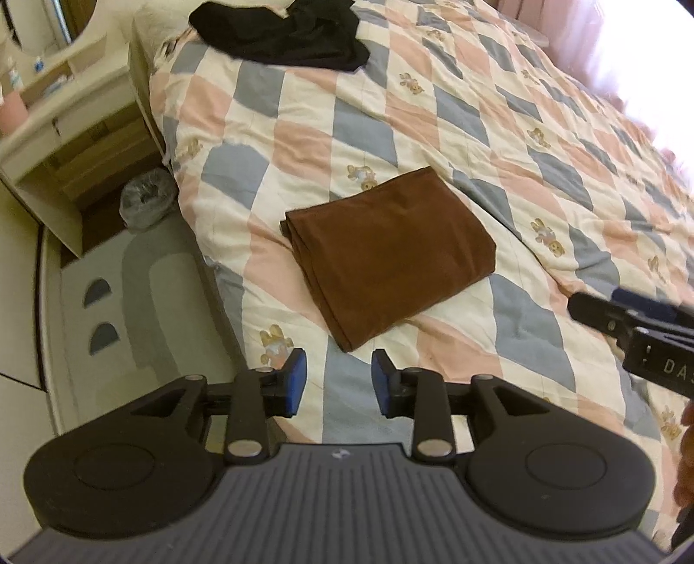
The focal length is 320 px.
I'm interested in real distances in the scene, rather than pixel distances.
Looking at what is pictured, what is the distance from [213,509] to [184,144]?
719mm

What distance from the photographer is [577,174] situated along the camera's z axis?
0.595 m

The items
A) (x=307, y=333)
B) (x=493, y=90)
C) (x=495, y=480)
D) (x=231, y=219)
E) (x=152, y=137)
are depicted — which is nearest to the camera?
(x=495, y=480)

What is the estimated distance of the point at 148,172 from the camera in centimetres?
120.2

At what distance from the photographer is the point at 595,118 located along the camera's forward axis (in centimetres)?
75.8

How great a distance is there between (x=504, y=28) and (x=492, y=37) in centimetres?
20.3

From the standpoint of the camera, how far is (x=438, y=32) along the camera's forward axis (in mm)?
816

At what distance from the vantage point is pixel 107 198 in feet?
4.236

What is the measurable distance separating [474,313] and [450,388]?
0.367 metres

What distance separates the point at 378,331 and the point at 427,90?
24.33 inches

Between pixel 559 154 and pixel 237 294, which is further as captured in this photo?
pixel 559 154

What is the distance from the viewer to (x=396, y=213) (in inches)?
18.40

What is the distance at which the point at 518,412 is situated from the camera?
7.3cm

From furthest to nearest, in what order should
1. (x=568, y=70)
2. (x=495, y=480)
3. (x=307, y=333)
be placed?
(x=568, y=70) > (x=307, y=333) > (x=495, y=480)

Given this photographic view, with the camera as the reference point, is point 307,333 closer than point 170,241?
Yes

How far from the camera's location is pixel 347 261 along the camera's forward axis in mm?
432

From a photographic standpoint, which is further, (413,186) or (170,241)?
(170,241)

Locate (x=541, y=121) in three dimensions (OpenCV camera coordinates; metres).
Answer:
(0.562, -0.437, 0.705)

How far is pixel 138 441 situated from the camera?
5.6cm

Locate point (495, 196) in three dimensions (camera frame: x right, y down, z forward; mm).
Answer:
(290, -152, 552)

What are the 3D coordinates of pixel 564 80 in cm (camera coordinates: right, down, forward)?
(86.3, -76.3, 85.5)

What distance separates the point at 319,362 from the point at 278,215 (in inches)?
9.53

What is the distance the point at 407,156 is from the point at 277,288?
35.9 centimetres
